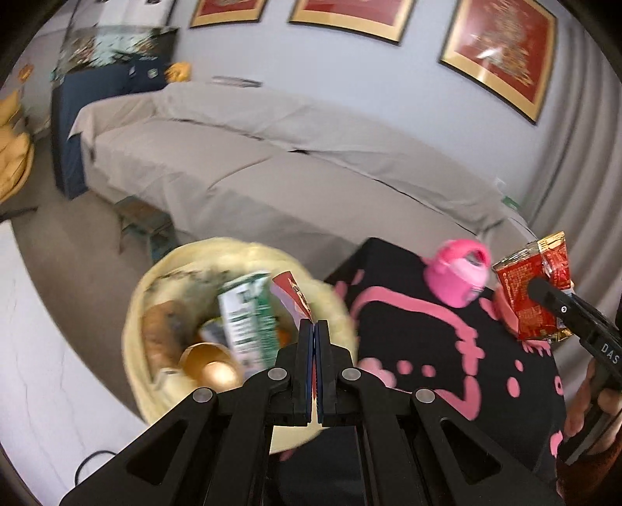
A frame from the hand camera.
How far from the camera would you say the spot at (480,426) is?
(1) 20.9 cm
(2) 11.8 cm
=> 1
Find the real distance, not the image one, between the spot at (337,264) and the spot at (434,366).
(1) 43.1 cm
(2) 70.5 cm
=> 1
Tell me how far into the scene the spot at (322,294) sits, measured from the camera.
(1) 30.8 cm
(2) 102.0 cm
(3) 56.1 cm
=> 1
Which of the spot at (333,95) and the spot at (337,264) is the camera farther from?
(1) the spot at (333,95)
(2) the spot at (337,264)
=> 1
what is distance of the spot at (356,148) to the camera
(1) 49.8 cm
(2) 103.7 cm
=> 2
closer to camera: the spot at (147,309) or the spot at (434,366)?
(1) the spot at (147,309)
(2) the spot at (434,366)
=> 1
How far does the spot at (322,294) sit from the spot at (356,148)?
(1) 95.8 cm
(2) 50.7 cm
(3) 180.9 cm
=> 1
